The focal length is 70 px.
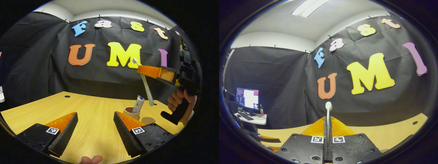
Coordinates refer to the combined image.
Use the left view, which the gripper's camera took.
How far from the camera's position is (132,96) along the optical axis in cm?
69.6

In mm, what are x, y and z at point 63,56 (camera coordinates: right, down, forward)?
(-492, -320, 635)

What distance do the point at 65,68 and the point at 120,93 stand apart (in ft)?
2.124

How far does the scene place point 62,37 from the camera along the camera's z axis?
1.985 feet

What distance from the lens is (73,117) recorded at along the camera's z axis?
0.353ft

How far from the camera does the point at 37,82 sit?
0.449 metres

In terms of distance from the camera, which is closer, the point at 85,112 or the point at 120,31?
the point at 85,112

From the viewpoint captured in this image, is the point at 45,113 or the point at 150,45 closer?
the point at 45,113

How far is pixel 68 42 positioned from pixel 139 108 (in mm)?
970

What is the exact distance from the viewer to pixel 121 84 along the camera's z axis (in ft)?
2.243

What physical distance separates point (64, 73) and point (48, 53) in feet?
1.149

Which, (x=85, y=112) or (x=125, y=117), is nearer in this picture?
(x=125, y=117)

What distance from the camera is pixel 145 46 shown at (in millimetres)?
656

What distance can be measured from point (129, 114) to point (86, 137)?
0.181 m

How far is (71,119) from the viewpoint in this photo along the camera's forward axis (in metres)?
0.097

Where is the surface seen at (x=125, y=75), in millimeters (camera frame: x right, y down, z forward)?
(154, -70, 680)

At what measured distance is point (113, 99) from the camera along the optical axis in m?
0.648
